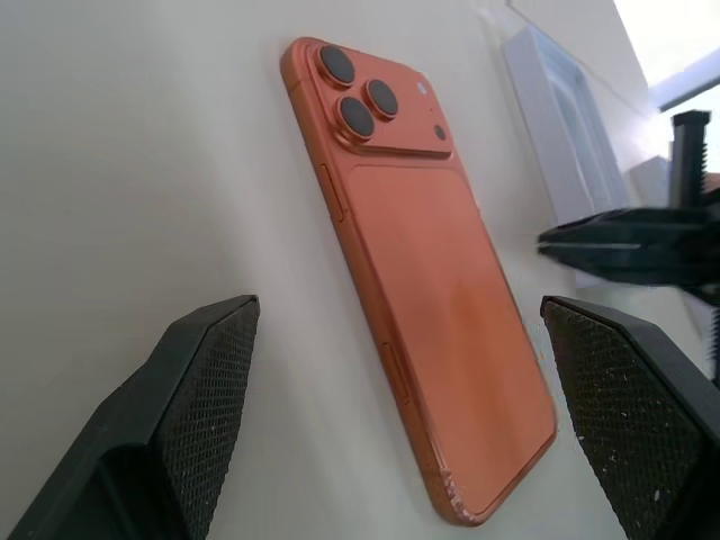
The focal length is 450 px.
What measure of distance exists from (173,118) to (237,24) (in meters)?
0.05

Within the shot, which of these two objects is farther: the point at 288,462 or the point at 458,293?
the point at 458,293

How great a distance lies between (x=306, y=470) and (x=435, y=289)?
6.8cm

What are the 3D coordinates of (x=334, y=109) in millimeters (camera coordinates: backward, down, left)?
(-134, -50, 8)

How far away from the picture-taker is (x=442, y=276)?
14.7cm

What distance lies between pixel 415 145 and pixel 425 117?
0.067ft

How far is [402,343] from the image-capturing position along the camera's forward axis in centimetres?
12.3

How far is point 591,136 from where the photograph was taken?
33.5 centimetres

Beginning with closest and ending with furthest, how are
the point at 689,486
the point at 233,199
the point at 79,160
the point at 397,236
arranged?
the point at 689,486
the point at 79,160
the point at 233,199
the point at 397,236

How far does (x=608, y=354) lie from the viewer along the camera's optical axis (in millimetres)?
75

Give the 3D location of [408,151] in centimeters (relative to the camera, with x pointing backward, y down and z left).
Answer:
(-15.6, -4.3, -1.7)

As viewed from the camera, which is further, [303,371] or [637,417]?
[303,371]

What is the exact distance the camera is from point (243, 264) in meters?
0.11

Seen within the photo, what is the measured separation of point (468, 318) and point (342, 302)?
0.163ft

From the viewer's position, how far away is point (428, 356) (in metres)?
0.13

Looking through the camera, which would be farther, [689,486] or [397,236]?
[397,236]

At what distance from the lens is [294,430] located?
10.1 cm

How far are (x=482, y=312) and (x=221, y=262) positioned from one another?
9.5 centimetres

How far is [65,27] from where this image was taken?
0.311ft

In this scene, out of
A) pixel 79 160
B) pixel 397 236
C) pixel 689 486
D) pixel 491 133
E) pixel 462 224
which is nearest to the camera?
pixel 689 486

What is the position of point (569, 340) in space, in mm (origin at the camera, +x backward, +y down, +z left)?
(-90, 14, -42)

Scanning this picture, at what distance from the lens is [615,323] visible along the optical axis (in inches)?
2.95
